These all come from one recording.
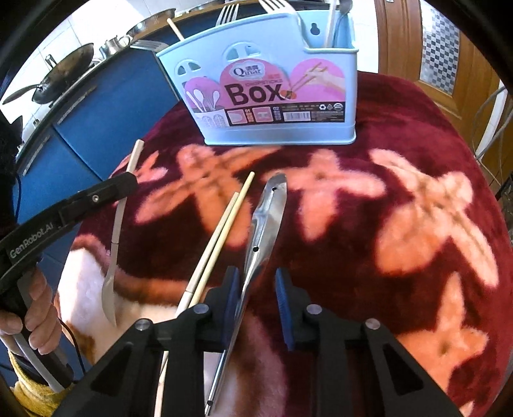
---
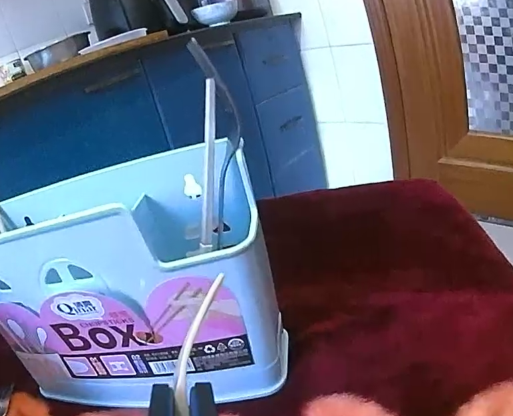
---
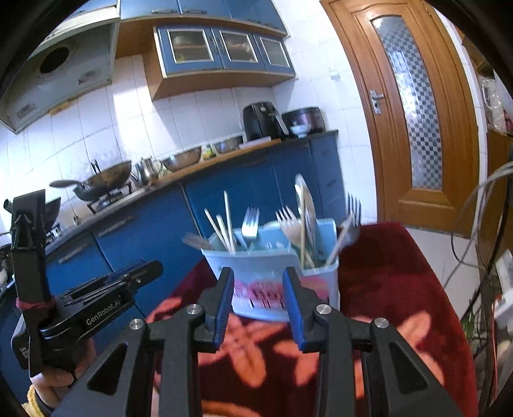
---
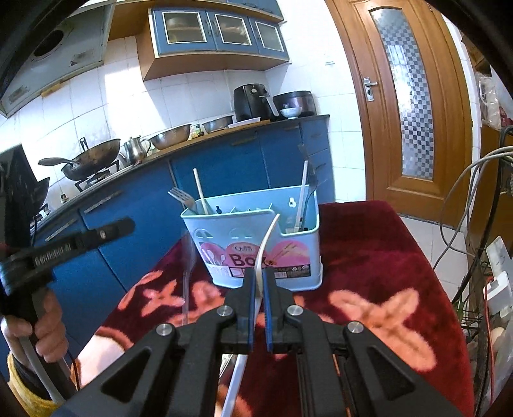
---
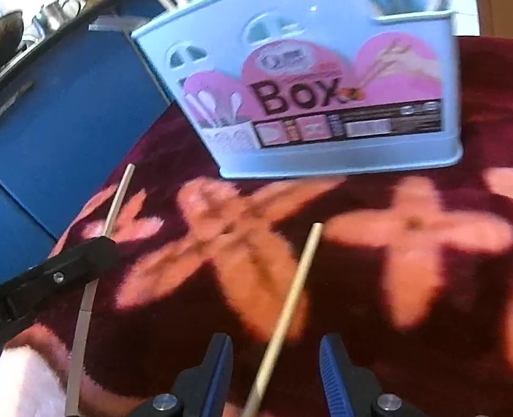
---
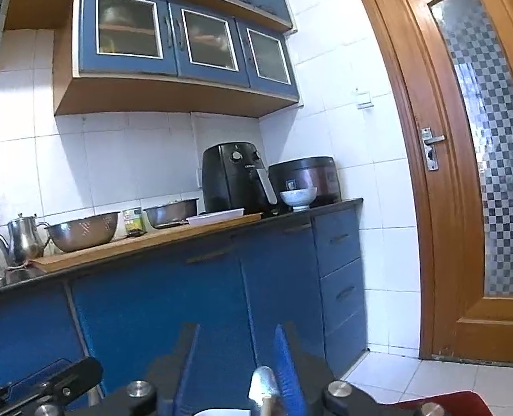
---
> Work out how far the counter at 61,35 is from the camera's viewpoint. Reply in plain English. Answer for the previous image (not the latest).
The counter at 61,35 sits about 462 millimetres away.
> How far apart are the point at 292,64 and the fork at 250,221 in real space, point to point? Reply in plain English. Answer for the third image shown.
My estimate is 1672 millimetres.
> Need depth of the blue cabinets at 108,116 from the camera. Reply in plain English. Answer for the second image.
Roughly 828 millimetres.
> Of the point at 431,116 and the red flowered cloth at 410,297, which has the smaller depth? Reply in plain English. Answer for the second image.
Closer: the red flowered cloth at 410,297
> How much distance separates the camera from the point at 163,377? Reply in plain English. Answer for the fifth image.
The point at 163,377 sits about 147 millimetres away.
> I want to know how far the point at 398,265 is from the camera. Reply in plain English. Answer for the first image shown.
Looks like 104 millimetres.
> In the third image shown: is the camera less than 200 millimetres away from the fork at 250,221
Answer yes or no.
no
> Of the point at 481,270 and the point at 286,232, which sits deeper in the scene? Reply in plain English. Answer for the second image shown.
That's the point at 286,232.
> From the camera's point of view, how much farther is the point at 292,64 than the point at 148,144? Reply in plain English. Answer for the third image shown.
Around 259 millimetres deeper.
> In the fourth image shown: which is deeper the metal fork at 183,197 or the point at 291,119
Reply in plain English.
The more distant is the point at 291,119.
